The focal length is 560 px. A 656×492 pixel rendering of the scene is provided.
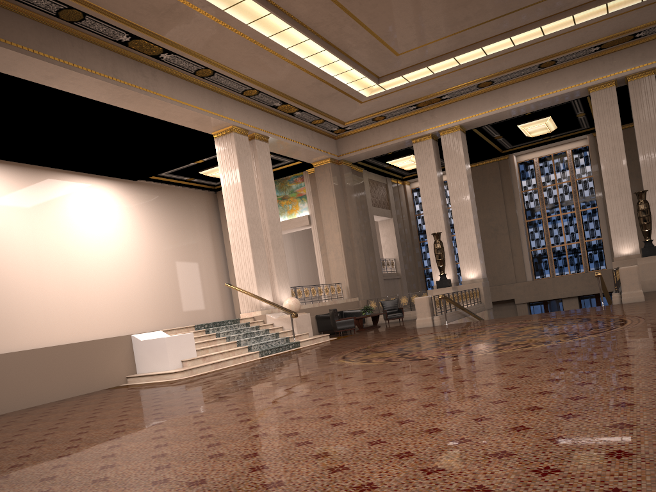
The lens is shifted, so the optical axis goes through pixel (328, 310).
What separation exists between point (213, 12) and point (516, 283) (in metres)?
17.7

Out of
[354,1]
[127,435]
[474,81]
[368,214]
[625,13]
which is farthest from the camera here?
[368,214]

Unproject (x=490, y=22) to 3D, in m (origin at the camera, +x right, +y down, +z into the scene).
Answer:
(4.12, -7.32, 14.31)

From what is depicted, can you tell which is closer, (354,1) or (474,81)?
(354,1)

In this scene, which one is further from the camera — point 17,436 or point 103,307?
point 103,307

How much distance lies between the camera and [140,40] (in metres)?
12.2

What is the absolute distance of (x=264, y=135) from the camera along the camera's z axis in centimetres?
1714

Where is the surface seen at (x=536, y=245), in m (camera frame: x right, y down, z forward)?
(9.35, -2.92, 25.31)

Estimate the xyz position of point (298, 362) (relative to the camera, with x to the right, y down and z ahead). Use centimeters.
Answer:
(-55, 95, 1036)

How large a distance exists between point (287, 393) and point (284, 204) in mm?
17216

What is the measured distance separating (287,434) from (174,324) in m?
17.2

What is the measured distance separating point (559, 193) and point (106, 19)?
1983 centimetres

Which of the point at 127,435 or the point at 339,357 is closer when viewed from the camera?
the point at 127,435

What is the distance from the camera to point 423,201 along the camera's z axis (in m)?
20.0

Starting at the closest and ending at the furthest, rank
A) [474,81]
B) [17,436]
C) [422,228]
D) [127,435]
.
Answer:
[127,435]
[17,436]
[474,81]
[422,228]

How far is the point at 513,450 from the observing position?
311cm

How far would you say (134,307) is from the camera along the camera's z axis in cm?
1926

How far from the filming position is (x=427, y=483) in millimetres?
2770

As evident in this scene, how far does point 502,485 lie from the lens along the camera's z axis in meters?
2.59

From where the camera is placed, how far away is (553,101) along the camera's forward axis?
18.1m

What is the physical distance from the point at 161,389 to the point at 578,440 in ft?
24.4

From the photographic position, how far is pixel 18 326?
15.6 m

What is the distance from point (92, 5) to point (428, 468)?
37.4 feet
